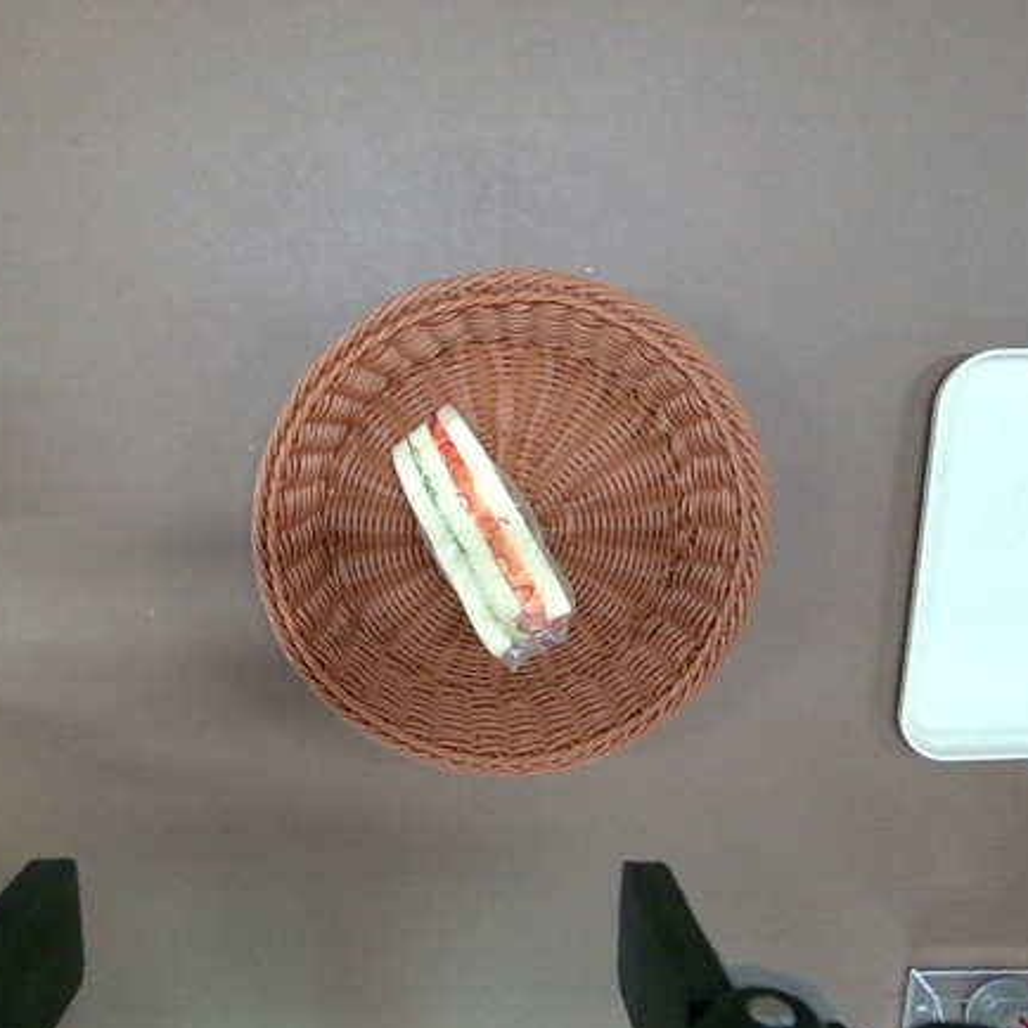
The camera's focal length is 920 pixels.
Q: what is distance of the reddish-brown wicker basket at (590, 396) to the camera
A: around 540 mm
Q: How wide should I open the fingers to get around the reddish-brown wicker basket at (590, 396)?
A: around 286 mm
